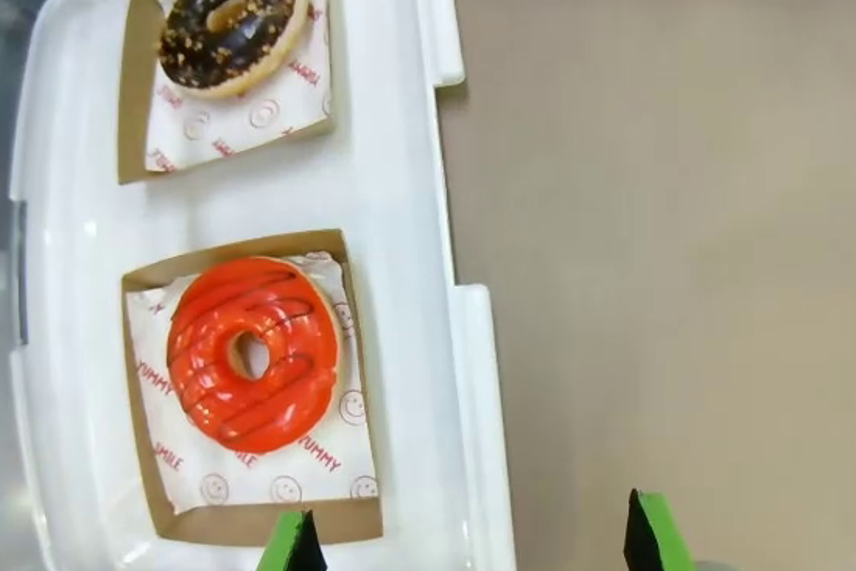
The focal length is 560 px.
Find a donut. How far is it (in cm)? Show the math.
Pixel: (259, 297)
Endpoints: (224, 263), (284, 445)
Apparent size = √((284 - 224)² + (445 - 263)²) = 192 px
Real size ≈ 9.1 cm
Depth = focal length × real size / apparent size = 560 × 9.1 / 192 = 26.5 cm
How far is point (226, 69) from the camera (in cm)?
26.2
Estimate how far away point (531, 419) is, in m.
0.272
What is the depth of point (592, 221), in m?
0.265
